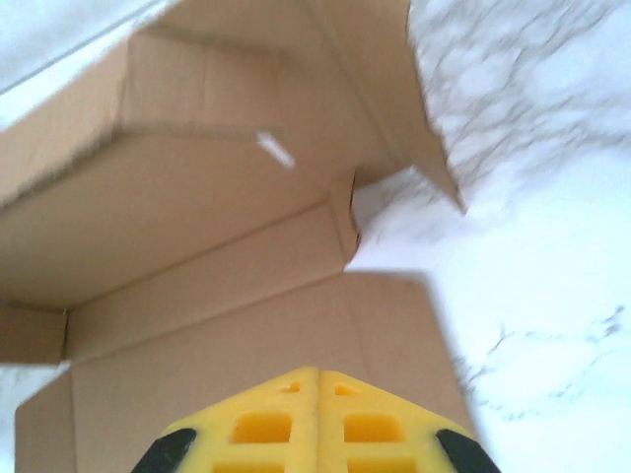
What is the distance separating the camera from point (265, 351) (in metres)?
0.267

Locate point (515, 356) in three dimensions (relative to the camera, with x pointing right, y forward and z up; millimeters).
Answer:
(105, 203, -61)

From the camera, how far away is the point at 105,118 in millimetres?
111

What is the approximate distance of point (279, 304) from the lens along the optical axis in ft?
0.884

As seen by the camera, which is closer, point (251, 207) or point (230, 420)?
point (230, 420)

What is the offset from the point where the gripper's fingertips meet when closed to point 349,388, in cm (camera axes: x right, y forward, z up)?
(0.6, -1.4, 0.5)

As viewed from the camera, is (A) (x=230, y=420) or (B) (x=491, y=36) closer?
(A) (x=230, y=420)

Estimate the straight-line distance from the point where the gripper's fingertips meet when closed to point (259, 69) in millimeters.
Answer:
114

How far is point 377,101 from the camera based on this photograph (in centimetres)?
18.3

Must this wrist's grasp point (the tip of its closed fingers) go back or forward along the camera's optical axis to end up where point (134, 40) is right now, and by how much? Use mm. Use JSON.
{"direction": "forward", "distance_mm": 30}

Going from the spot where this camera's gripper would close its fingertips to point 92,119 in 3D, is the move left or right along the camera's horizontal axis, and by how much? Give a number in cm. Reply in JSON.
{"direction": "left", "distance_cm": 6.8}

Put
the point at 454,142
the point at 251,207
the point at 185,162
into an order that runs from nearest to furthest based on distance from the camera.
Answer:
the point at 185,162
the point at 454,142
the point at 251,207

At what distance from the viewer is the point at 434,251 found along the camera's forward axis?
0.231 meters

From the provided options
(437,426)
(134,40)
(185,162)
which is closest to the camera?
(437,426)

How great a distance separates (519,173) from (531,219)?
2.7cm

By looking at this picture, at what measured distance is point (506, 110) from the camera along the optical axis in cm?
22.7

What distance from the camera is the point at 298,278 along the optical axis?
26.6 centimetres

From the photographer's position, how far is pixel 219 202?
24.4cm

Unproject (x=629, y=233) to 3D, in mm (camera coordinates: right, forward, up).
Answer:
(157, 191, 3)

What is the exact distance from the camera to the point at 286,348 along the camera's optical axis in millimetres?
261

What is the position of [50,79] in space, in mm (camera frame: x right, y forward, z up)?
(-315, 458, 191)

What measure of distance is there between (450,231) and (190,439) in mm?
199

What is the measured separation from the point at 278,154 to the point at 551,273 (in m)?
0.159

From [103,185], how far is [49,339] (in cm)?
21.6

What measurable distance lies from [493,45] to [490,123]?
0.052 metres

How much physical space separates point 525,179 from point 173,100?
18.9 cm

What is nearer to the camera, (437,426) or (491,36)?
(437,426)
